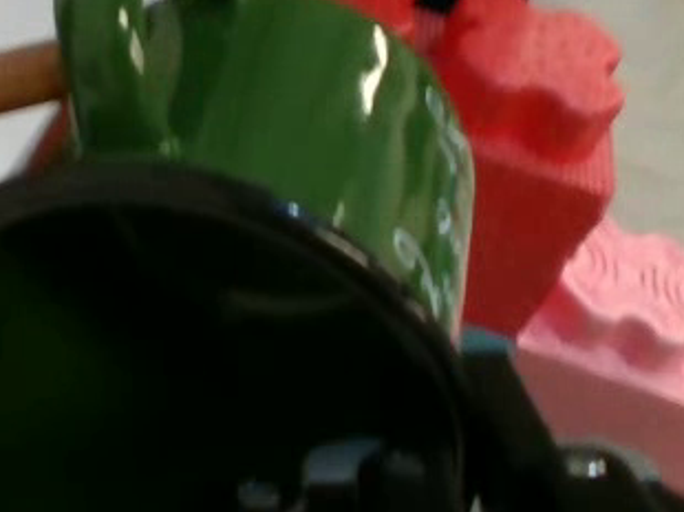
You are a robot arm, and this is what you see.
How far back from the lens is the spot at (497,175)? In inches, please.
34.3 inches
What's the camera depth reading for the spot at (550,173)? In inches, please.
34.3 inches
What's the depth to the spot at (647,133)? In inches, please.
75.0 inches
How far do you reckon the spot at (682,453) is from the spot at (554,230)? In inches, please.
9.9 inches
Give the 3D distance separating the spot at (647,133) and the spot at (20,5). In inches, please.
53.5 inches
I want to know how far the spot at (565,91) is from the camera. In inches, please.
34.1 inches
what is distance between the spot at (565,91) and the spot at (497,175)
In inches, please.
2.7 inches
Camera distance of the spot at (20,5)? In inches, please.
26.8 inches
